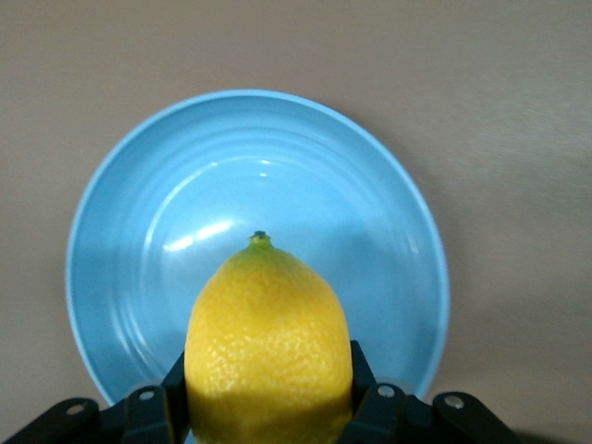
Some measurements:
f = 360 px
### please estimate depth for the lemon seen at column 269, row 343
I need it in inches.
4.3 inches.

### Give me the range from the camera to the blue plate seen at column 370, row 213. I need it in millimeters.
177 millimeters.

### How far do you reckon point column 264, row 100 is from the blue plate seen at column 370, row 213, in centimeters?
7.5 centimeters.

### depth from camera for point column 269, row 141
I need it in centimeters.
18.5 centimeters.

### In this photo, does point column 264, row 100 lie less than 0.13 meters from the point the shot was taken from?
No.

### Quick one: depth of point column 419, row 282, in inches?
6.7 inches.

